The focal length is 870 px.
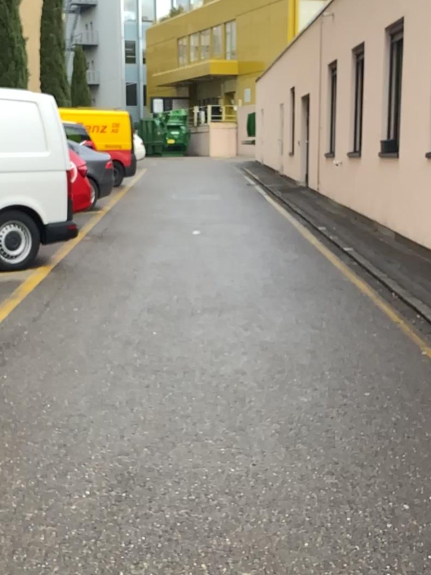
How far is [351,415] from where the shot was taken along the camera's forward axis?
462 cm

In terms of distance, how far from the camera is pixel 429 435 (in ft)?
14.5

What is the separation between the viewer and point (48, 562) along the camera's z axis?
3072 millimetres

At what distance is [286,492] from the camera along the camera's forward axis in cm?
371

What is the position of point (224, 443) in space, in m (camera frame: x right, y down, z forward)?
(0.04, 0.76, 4.23)

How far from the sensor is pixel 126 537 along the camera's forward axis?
3.28m

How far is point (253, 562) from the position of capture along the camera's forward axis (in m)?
3.13

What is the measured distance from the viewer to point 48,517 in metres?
3.42

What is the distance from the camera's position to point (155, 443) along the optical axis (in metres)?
4.22

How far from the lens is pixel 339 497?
3687 millimetres
